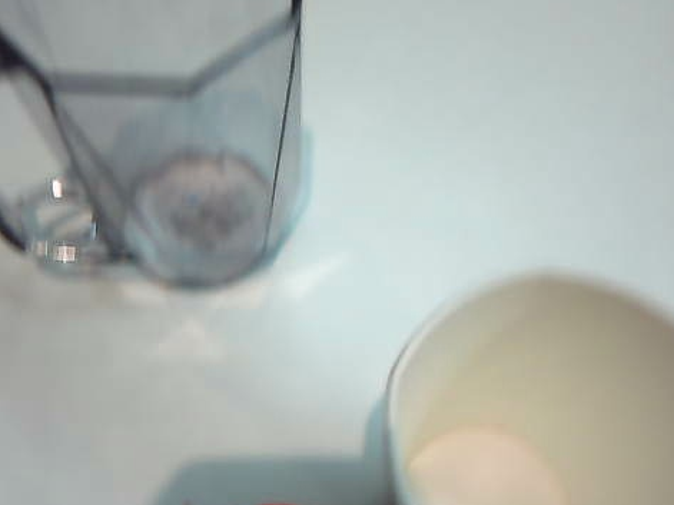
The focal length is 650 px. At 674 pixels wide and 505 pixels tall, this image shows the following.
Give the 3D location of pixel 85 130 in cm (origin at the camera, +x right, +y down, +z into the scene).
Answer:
(-5.8, -2.8, 15.0)

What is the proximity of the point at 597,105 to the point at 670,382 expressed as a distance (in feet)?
0.54

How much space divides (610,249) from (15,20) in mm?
203

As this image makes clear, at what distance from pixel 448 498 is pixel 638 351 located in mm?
78

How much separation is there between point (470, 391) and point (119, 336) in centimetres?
11.8

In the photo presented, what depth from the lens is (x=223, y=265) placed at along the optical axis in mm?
218

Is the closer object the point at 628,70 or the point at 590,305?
the point at 590,305

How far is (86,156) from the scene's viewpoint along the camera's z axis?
16.0 cm

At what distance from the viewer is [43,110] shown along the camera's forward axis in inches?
5.78

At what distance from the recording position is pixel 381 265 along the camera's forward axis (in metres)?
0.23

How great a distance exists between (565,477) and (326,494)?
0.07 meters

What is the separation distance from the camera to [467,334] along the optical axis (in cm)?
14.7

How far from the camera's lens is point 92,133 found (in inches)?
5.95

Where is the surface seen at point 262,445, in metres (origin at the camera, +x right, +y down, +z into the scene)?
(-0.023, 0.061, 0.202)

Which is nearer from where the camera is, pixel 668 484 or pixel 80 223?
pixel 668 484

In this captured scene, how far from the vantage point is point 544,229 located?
0.24 m

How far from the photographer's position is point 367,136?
263 millimetres

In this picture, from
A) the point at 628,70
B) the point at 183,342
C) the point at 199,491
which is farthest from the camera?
the point at 628,70

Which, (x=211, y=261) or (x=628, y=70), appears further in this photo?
(x=628, y=70)

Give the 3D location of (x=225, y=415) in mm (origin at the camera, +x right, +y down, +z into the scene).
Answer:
(-36, 52, 206)

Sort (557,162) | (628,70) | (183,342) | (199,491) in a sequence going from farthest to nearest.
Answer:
(628,70), (557,162), (183,342), (199,491)

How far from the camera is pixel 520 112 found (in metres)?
0.27

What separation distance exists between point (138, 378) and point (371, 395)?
0.08m
